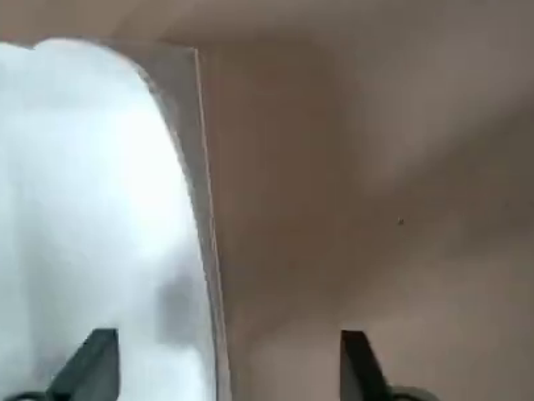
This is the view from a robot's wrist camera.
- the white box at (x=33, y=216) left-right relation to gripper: left
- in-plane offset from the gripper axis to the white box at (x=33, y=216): left: 2.5 inches, up: 1.5 inches
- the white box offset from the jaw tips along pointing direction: 0.4 inches
